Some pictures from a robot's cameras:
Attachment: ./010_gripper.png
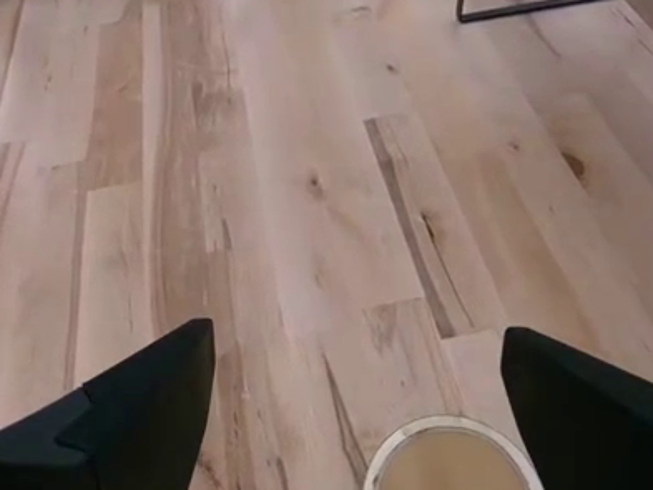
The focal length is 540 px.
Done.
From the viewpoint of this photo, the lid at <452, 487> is 0.173 meters away.
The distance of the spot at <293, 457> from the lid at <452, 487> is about 0.134 meters.
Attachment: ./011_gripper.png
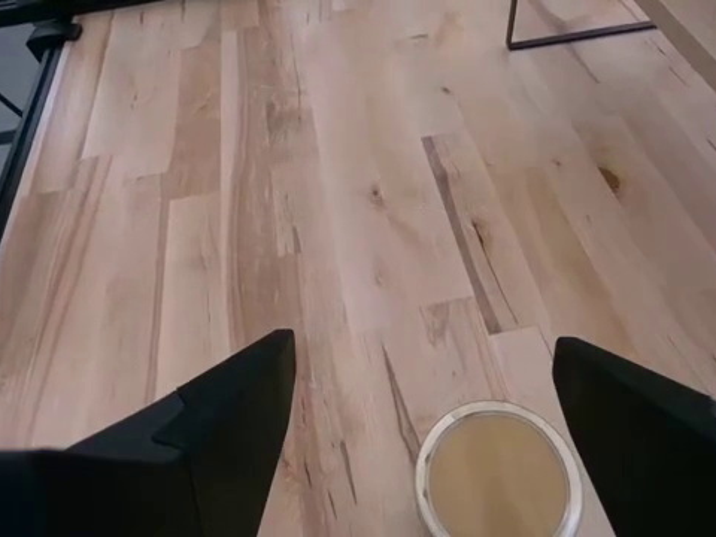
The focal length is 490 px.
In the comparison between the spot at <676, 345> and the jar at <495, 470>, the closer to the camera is the jar at <495, 470>.
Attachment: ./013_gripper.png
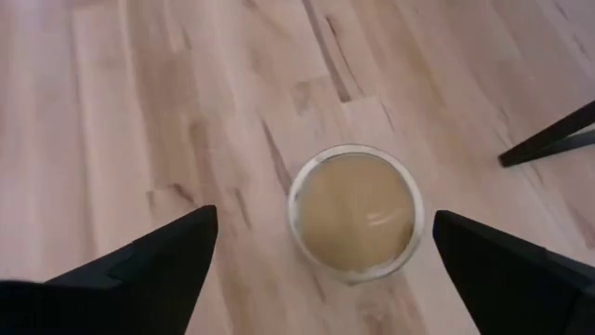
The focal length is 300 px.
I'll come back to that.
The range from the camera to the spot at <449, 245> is 0.097 meters.
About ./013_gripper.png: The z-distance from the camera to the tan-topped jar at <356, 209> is 0.128 meters.
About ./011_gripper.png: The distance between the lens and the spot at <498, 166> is 0.399 meters.
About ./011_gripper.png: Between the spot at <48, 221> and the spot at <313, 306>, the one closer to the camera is the spot at <313, 306>.
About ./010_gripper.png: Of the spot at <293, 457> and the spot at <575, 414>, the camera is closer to the spot at <575, 414>.
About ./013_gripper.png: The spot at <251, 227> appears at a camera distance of 0.237 meters.
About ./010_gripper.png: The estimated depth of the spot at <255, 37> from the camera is 0.511 meters.
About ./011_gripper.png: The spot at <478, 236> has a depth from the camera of 0.362 meters.
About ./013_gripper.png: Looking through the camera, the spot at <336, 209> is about 0.128 meters away.
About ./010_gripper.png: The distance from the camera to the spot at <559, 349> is 0.093 meters.
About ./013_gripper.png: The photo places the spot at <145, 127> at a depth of 0.262 meters.
